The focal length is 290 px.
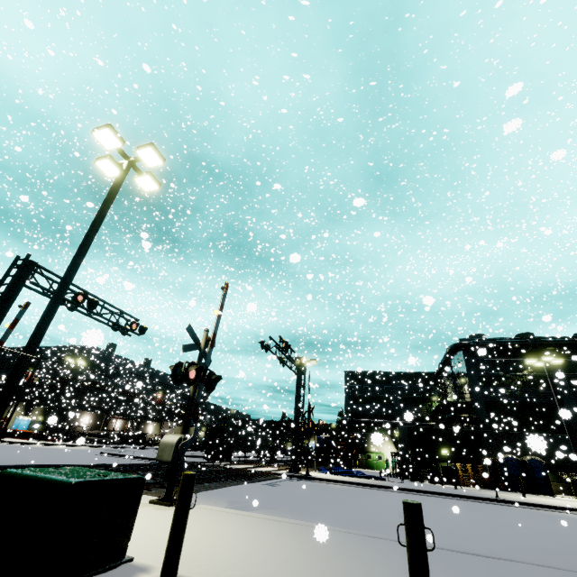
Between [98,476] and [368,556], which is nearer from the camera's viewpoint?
[98,476]

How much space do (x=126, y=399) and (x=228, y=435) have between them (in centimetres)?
3116

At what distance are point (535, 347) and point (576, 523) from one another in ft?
75.5

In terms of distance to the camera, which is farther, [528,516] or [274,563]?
[528,516]

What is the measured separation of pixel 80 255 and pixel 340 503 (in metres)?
13.8

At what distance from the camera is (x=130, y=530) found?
13.9ft

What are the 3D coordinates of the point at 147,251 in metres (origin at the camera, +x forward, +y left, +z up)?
(6.14, 3.00, 0.80)

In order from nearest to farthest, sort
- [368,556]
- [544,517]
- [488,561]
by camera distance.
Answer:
[368,556] → [488,561] → [544,517]

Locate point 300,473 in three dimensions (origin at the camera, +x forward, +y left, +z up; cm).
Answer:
(2273, -96, -1460)

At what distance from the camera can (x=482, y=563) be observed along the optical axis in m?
5.45

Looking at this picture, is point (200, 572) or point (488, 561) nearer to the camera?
point (200, 572)

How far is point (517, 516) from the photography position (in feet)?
44.6

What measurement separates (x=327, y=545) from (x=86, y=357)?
189 ft

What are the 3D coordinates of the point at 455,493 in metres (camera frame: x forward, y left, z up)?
(18.22, -10.56, -12.95)

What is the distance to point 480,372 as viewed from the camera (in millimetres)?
32812

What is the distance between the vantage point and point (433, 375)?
1905 inches

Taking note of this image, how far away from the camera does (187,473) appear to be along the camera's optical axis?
13.7 feet

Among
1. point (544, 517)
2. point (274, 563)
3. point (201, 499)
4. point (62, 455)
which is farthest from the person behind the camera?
point (62, 455)

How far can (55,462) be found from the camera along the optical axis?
17.7 meters

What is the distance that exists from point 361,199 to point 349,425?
51.6 meters

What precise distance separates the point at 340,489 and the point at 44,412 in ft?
173

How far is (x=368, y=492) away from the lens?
17.2m

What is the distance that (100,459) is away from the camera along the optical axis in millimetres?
22781
